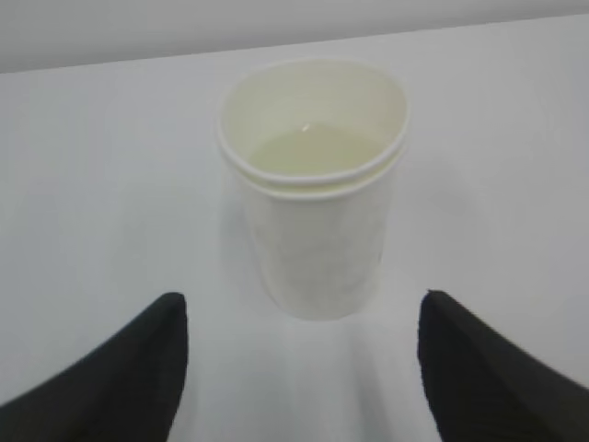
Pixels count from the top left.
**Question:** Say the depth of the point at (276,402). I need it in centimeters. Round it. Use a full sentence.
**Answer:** The point at (276,402) has a depth from the camera of 17 cm.

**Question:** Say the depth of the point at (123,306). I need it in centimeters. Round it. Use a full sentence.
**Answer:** The point at (123,306) has a depth from the camera of 21 cm.

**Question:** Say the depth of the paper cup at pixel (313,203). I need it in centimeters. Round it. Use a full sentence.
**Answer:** The paper cup at pixel (313,203) has a depth from the camera of 14 cm.

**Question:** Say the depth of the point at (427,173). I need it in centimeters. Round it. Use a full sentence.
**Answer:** The point at (427,173) has a depth from the camera of 26 cm.

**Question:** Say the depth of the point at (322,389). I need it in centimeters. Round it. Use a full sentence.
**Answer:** The point at (322,389) has a depth from the camera of 17 cm.

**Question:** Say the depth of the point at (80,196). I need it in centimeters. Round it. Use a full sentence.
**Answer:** The point at (80,196) has a depth from the camera of 27 cm.

